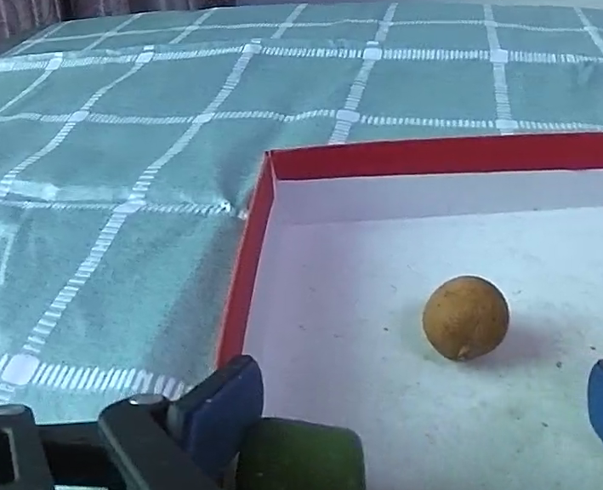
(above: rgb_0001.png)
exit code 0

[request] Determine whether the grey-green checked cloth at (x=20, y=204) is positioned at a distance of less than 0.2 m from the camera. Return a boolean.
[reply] false
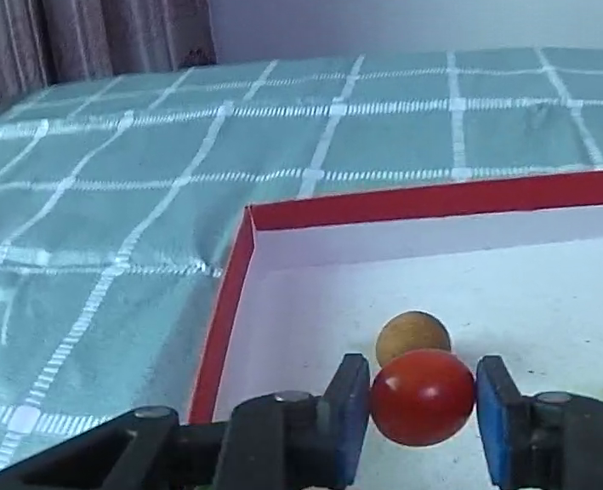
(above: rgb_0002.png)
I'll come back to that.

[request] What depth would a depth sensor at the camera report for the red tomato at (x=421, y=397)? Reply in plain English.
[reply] Depth: 0.138 m.
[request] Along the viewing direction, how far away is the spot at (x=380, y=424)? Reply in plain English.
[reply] 0.144 m, roughly.
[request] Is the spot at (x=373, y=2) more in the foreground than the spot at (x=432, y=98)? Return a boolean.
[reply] false
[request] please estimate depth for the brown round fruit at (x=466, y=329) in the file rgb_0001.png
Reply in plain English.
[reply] Close to 0.186 m.
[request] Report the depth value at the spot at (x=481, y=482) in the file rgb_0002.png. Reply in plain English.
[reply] Somewhere near 0.183 m.
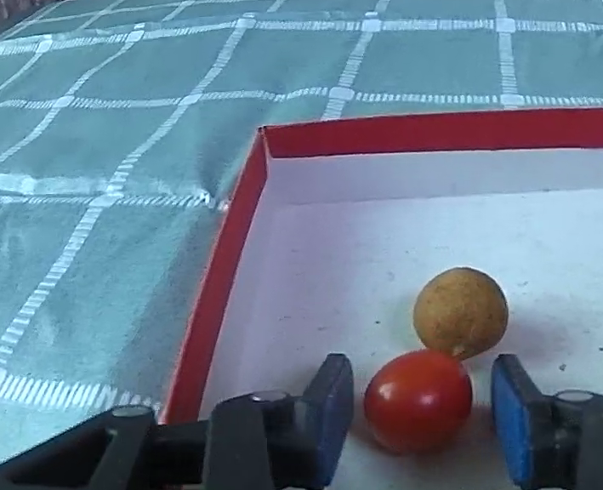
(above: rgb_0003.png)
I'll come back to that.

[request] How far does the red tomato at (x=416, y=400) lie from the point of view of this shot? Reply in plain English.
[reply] It's 0.140 m away.
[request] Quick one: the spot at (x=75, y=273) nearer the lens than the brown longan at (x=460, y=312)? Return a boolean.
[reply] false
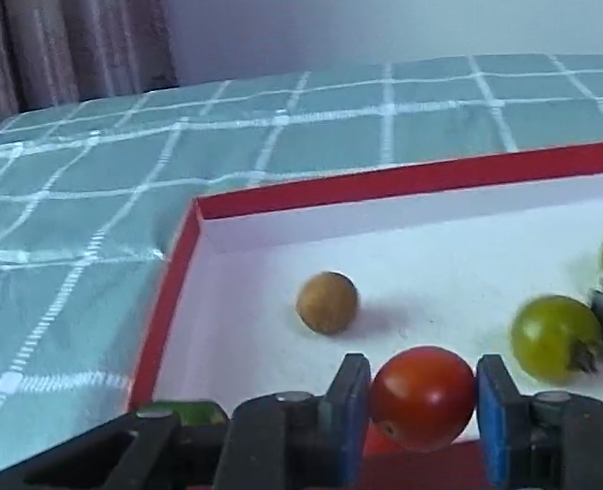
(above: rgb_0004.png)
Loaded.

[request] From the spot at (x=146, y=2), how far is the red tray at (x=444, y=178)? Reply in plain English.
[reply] Roughly 1.168 m in a straight line.
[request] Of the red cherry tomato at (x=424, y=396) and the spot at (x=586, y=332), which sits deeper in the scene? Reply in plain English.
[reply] That would be the spot at (x=586, y=332).
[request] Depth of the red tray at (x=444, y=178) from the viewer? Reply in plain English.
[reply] Its depth is about 0.336 m.
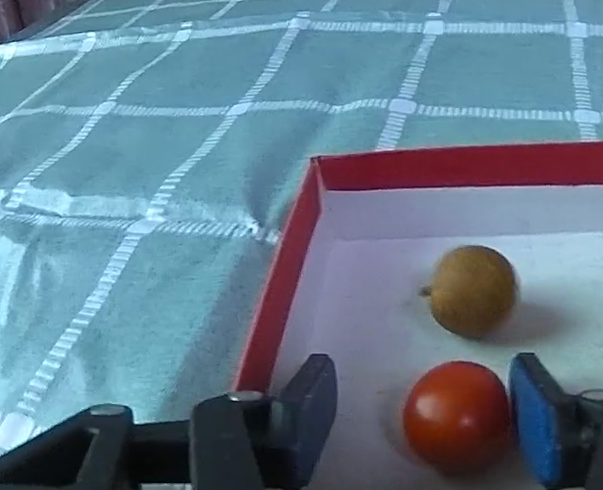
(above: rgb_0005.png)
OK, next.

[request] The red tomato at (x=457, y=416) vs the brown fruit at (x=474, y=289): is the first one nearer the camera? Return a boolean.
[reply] true
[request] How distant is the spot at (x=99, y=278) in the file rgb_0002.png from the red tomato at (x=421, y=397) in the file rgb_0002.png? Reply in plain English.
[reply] The distance is about 0.223 m.
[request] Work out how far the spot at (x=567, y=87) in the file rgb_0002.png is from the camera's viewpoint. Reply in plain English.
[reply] Close to 0.478 m.
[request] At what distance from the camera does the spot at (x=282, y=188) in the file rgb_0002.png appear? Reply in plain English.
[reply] Depth: 0.379 m.
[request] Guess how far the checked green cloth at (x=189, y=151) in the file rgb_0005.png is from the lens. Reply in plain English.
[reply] Approximately 0.304 m.
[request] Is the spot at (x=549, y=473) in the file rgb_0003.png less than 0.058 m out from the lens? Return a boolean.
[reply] false
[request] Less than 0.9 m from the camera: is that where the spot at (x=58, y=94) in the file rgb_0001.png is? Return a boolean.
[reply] true
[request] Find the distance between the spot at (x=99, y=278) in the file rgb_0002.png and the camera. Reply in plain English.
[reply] The spot at (x=99, y=278) in the file rgb_0002.png sits about 0.318 m away.
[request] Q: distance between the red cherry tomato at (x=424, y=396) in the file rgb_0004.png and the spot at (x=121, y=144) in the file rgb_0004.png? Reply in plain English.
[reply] Looks like 0.465 m.
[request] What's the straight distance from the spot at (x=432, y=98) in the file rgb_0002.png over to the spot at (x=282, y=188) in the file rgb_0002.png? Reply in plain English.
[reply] Close to 0.176 m.
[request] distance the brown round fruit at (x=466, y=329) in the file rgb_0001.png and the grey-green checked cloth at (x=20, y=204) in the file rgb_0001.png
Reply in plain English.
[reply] Around 0.238 m.
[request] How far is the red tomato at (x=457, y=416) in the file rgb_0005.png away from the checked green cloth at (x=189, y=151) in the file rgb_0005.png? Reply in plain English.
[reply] Just about 0.205 m.
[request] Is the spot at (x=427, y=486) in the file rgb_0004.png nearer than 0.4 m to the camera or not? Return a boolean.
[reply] true
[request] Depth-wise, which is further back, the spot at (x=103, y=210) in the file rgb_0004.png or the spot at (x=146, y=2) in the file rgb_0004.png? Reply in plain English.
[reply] It would be the spot at (x=146, y=2) in the file rgb_0004.png.
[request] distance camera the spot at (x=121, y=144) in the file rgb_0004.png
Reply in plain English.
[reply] About 0.546 m from the camera.
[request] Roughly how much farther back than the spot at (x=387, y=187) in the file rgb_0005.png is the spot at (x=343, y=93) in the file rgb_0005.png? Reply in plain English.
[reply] Looks like 0.112 m.
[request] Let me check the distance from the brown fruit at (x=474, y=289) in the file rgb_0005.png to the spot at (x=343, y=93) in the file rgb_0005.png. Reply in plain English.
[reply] The distance is about 0.183 m.
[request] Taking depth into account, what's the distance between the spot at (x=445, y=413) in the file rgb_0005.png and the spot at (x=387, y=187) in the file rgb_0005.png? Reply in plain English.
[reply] Just about 0.094 m.
